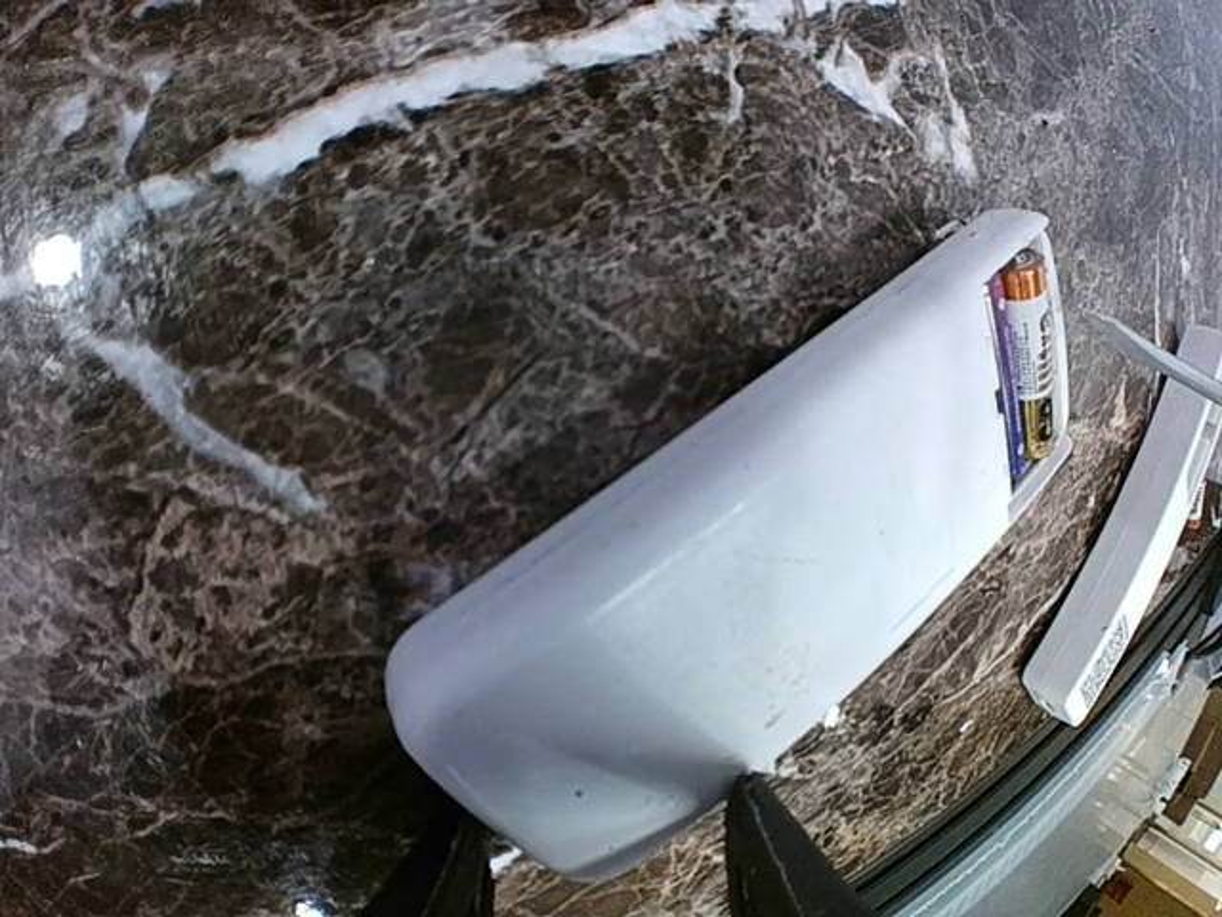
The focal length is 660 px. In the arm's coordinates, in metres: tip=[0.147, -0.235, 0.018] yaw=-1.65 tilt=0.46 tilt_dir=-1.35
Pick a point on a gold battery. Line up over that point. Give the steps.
Gold battery: pixel (1024, 277)
Going straight down, the gripper lands at: (610, 807)
Error right in the picture ≈ 0.074 m
Error up in the picture ≈ 0.080 m
Picture right, in the arm's axes = (cos(yaw), sin(yaw)) = (cos(-1.65), sin(-1.65)) = (-0.079, -0.997)
Picture up, in the arm's axes = (-sin(yaw), cos(yaw)) = (0.997, -0.079)
Move = error right × picture right + error up × picture up = 0.074 × (-0.079, -0.997) + 0.080 × (0.997, -0.079) = (0.074, -0.080) m
New position = tip + move = (0.147, -0.235) + (0.074, -0.080) = (0.221, -0.315) m
Length of the move = √(0.074² + (-0.080)²) = 0.109 m
Already lined up (within 0.02 m)? 0.109 ≥ 0.02, so no
